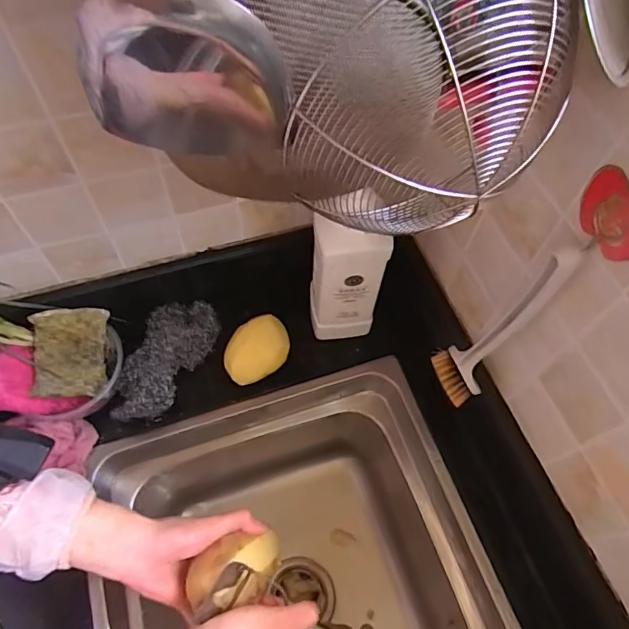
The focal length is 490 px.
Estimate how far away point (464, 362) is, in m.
0.43
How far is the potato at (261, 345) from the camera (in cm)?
63.6
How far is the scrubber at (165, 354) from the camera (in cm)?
63.1
